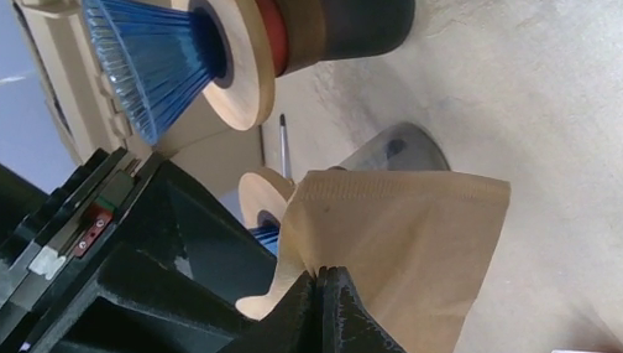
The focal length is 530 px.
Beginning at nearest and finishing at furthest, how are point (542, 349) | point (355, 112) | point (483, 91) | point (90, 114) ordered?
1. point (483, 91)
2. point (542, 349)
3. point (355, 112)
4. point (90, 114)

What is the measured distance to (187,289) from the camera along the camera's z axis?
168 millimetres

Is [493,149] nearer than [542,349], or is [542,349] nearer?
[493,149]

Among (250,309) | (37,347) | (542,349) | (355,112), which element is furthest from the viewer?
(355,112)

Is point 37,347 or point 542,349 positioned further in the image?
point 542,349

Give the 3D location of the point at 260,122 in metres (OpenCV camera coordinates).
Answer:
(-0.032, -0.035, 0.345)

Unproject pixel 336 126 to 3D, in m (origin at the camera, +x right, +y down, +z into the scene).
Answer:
(0.027, -0.051, 0.551)

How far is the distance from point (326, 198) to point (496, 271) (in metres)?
0.306

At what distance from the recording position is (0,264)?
5.91 inches

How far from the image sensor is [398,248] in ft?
0.579

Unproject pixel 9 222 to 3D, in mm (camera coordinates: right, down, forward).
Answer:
(-95, 15, 175)

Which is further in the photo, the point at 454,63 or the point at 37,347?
the point at 454,63

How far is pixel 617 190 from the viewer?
11.75 inches

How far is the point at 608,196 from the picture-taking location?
30.4 centimetres

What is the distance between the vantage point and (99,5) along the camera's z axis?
1.001 ft

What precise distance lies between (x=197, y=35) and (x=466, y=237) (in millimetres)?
216

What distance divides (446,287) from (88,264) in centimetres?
12.1

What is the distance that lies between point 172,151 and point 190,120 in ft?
0.139

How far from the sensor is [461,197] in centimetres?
18.5

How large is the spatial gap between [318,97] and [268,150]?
18.9cm

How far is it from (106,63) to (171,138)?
26.0 cm

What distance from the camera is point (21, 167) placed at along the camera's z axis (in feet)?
2.651

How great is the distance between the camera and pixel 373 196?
0.168m
